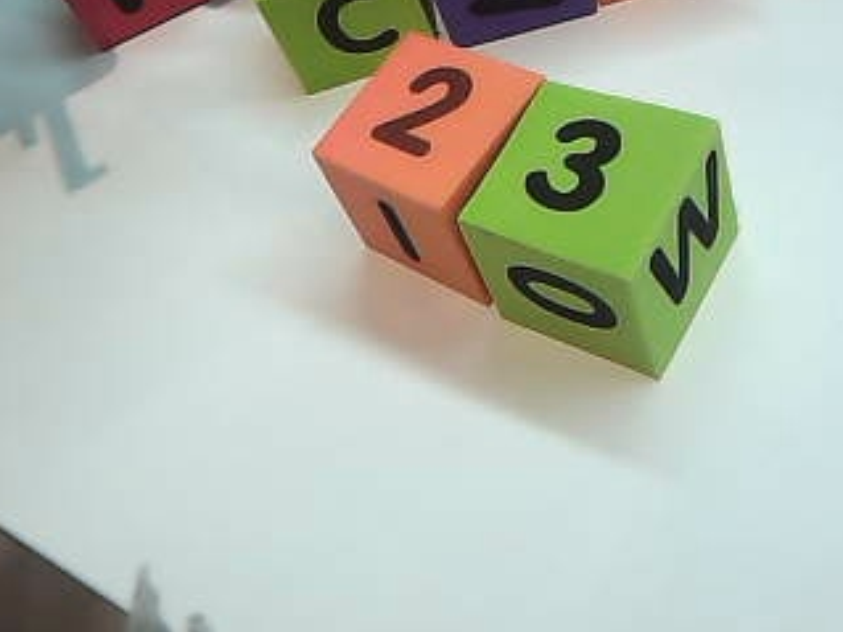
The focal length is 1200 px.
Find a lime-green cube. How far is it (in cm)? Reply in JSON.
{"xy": [598, 226], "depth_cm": 29.5}
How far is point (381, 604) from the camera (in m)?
0.311
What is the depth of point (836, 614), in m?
0.270
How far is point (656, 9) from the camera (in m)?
0.394
